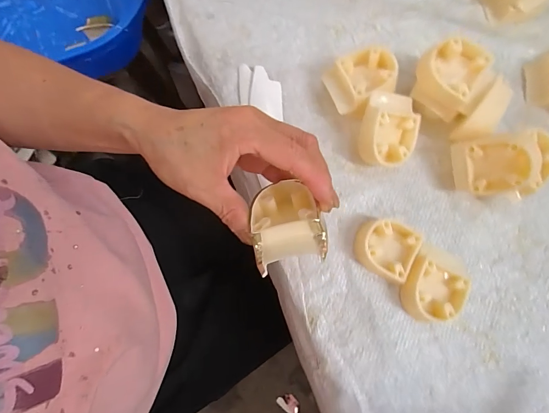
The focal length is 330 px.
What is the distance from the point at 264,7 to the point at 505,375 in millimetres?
408

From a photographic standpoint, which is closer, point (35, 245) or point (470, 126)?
point (35, 245)

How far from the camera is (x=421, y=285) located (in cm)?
28.3

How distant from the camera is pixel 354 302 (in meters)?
0.284

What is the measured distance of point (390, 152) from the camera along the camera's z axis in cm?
28.7

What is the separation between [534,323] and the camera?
0.277m

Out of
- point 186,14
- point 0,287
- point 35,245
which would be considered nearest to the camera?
point 0,287

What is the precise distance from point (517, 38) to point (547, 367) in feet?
1.054

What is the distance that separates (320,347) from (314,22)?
0.313m

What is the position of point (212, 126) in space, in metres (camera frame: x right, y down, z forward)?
(-0.038, -0.049, 0.200)

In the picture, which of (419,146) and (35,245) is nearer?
(35,245)

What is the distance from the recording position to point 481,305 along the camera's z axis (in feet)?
0.918

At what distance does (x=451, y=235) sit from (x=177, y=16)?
350mm

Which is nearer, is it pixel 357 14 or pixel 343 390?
pixel 343 390

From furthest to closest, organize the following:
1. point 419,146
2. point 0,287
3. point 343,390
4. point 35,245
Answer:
point 419,146
point 343,390
point 35,245
point 0,287

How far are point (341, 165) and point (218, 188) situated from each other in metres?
0.139

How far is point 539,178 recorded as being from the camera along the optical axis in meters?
0.264

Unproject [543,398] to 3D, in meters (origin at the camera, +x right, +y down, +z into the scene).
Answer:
(0.228, 0.162, 0.267)

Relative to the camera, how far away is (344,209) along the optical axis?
29.9 centimetres

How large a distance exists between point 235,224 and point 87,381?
146 millimetres

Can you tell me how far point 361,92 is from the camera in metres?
0.277

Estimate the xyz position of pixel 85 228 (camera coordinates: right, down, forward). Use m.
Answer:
(-0.145, 0.017, 0.258)

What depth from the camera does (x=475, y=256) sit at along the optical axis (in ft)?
0.943
